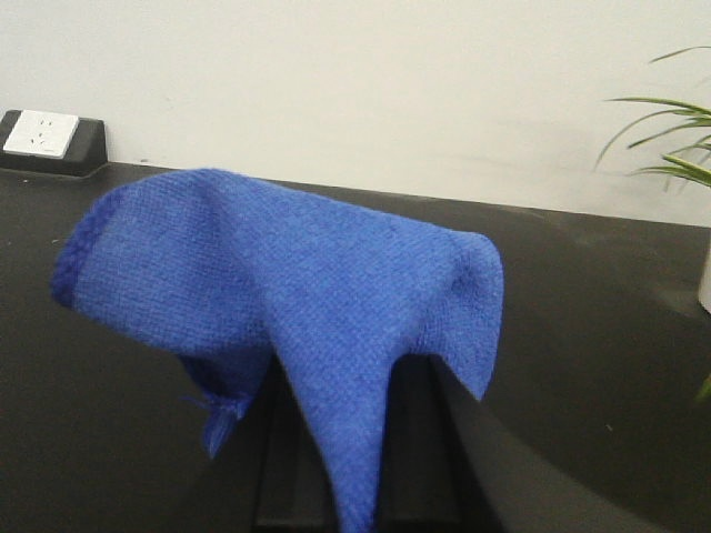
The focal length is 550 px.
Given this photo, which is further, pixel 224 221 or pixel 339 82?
pixel 339 82

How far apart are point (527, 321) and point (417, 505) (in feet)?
1.89

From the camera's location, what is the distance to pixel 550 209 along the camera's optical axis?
3.287 ft

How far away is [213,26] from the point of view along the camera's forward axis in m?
0.85

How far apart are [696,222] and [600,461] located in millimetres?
754

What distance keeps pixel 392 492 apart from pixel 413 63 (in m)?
0.87

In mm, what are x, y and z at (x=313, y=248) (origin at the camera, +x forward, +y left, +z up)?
(113, 9, 0)

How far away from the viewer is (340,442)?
3.44 inches

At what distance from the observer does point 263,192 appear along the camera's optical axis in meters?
0.12

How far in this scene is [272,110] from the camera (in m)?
0.92

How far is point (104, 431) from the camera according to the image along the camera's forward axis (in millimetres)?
387

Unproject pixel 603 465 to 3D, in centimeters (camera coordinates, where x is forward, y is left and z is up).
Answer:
(42.7, -19.0, -16.6)

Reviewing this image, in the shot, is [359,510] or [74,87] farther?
[74,87]

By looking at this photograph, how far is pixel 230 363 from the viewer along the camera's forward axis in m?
0.12

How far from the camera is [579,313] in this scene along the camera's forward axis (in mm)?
654

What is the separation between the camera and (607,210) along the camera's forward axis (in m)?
1.00

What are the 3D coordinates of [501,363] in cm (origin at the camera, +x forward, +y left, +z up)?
(53.6, -14.1, -11.0)

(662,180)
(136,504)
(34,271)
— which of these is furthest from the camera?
(662,180)

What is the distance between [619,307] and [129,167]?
30.72 inches

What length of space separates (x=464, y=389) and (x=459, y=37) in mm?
849

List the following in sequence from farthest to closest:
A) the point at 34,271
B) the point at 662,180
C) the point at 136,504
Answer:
the point at 662,180 → the point at 34,271 → the point at 136,504

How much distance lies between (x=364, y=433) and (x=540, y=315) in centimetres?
58.8
